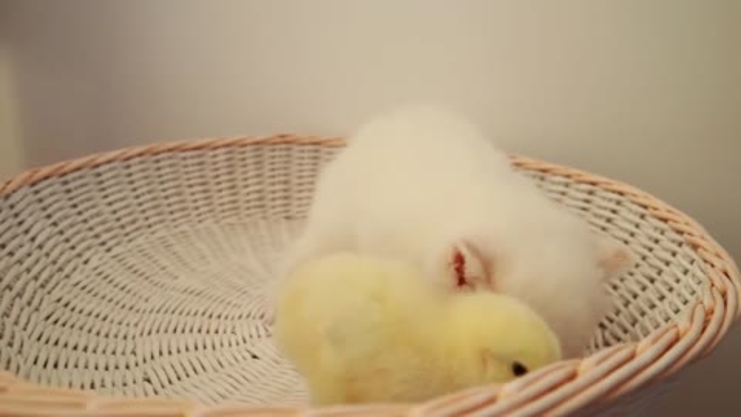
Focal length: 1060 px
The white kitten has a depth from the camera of 36 centimeters.
